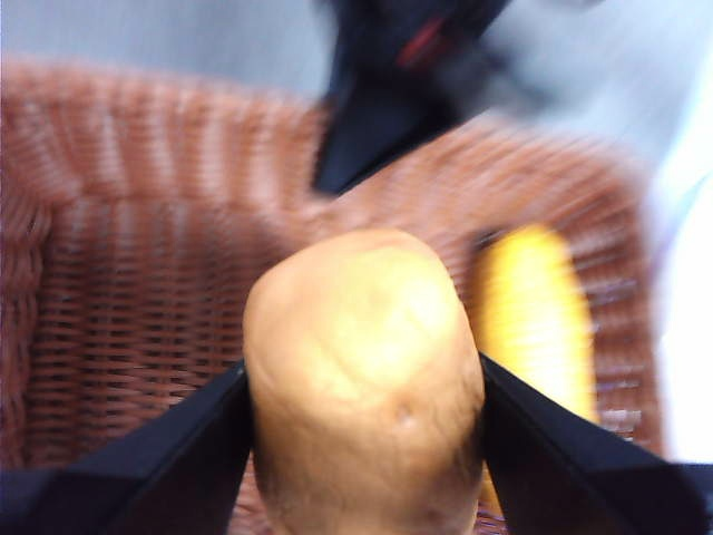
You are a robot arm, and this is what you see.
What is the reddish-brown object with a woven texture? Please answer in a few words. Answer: A wicker basket
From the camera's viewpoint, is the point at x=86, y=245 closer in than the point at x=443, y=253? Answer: yep
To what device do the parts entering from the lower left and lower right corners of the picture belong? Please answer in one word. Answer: Gripper
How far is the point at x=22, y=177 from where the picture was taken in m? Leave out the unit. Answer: 0.217
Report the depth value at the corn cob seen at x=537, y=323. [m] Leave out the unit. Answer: 0.256
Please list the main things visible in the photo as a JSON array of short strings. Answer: ["wicker basket", "tan rounded object", "yellow elongated object", "black gripper fingers", "blurry black object with a red part"]
